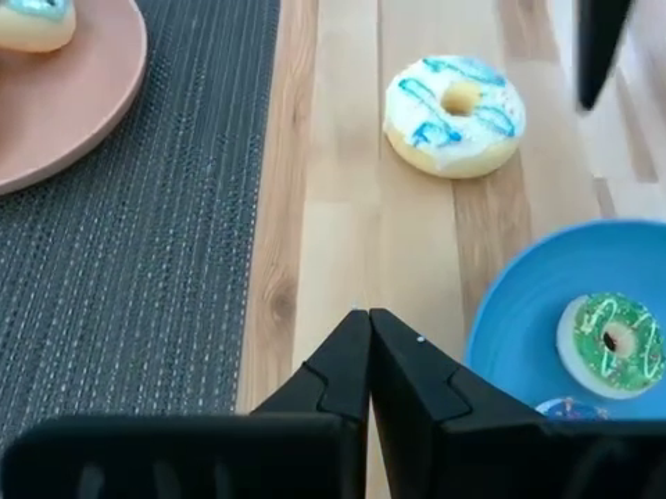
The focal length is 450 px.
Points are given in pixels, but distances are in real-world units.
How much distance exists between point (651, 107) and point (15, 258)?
404mm

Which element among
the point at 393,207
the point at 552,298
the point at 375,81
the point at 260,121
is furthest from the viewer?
the point at 375,81

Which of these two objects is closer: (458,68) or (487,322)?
(487,322)

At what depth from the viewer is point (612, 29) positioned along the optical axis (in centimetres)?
13.3

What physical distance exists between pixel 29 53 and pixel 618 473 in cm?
36.3

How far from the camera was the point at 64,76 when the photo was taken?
0.923ft

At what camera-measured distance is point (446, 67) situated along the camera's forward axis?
269mm

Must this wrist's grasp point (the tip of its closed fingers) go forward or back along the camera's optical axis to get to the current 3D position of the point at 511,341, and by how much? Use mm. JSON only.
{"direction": "forward", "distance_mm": 107}

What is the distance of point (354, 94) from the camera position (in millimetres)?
296

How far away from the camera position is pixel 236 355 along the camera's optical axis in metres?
0.216

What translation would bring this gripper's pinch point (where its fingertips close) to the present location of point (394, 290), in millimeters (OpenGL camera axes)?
(23, -1, -127)

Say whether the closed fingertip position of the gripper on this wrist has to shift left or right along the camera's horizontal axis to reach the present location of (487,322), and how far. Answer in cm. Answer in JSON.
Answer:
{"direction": "right", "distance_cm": 6.2}

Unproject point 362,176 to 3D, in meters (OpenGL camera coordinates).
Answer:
(0.018, 0.043, -0.267)

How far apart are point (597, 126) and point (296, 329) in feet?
0.782

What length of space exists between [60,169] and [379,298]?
7.20 inches

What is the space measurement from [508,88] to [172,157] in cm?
20.2

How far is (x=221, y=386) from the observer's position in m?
0.210

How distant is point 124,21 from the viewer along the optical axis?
0.934 feet

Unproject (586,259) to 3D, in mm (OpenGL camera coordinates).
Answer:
(131, -5, -232)

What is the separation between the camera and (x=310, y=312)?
0.749 ft

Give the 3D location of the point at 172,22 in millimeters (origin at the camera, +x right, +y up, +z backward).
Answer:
(-113, 160, -316)

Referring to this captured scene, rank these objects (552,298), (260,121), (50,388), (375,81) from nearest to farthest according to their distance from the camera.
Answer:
(50,388)
(552,298)
(260,121)
(375,81)

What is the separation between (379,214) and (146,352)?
142 millimetres

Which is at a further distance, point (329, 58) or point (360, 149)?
point (329, 58)

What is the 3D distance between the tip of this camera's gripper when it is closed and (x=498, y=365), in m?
0.127

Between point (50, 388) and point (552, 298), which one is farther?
point (552, 298)

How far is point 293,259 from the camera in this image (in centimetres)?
24.1
